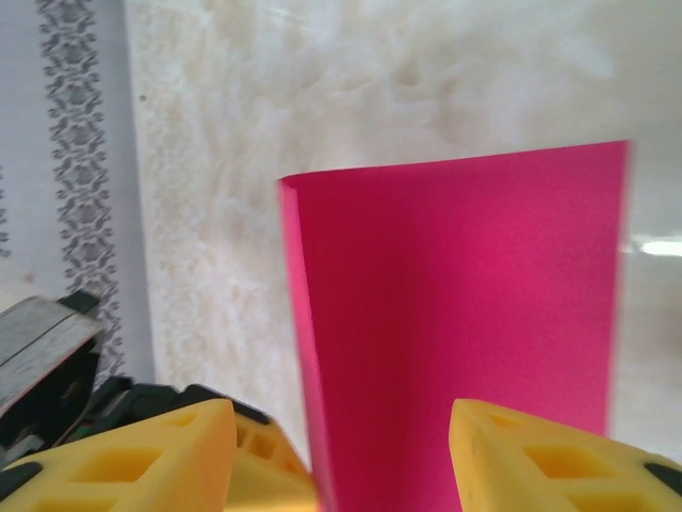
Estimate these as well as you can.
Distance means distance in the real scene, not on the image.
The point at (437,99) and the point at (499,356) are 9.4 centimetres apart.
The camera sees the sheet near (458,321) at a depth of 14.5 centimetres.
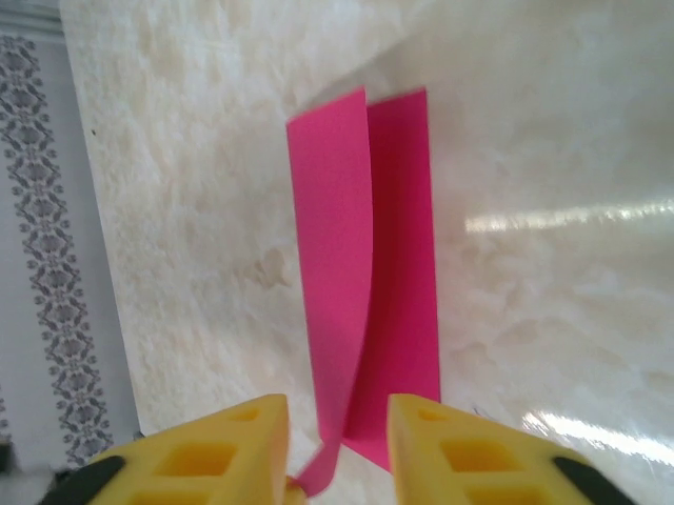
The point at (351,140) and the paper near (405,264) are 6.2 centimetres apart.
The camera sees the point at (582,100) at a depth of 12.5 centimetres.
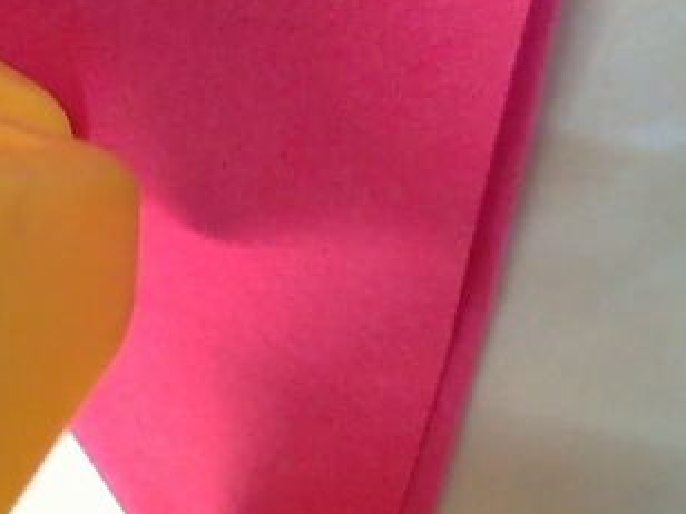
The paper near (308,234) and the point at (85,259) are 1.8 centimetres apart.
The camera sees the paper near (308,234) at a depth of 7.0 centimetres.
